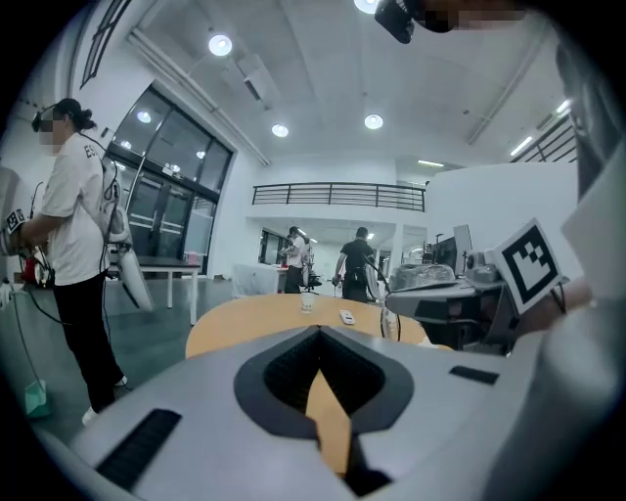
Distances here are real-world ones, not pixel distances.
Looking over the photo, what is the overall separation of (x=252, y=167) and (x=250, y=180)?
0.499 m

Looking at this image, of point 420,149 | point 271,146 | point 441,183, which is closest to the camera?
point 441,183

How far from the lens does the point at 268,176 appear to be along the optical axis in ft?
16.399

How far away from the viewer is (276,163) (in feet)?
16.484

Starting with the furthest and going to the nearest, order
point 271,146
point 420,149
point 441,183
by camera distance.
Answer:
1. point 271,146
2. point 420,149
3. point 441,183

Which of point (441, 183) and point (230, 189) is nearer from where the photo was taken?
point (441, 183)

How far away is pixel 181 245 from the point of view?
10.364 ft

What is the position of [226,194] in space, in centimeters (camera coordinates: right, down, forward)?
(-271.4, -174.5, 397.7)

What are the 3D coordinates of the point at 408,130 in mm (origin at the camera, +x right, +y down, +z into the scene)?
(2657, -3448, 3113)

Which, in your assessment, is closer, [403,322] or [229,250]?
[403,322]

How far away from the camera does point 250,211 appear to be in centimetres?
487.6

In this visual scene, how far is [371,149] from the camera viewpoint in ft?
13.401

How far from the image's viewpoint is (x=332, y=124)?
11.618 ft

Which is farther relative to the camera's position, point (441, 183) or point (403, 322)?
point (441, 183)

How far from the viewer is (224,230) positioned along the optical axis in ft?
13.556

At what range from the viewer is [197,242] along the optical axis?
11.838 ft

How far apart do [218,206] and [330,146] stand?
4.067 metres

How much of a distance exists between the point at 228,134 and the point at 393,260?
20.177ft

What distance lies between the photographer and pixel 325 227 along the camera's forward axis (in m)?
5.020

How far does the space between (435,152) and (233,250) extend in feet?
24.199

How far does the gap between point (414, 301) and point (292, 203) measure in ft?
15.758

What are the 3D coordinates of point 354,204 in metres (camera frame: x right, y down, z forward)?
(1.148, -1.378, 4.137)

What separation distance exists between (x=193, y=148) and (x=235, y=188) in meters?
1.754
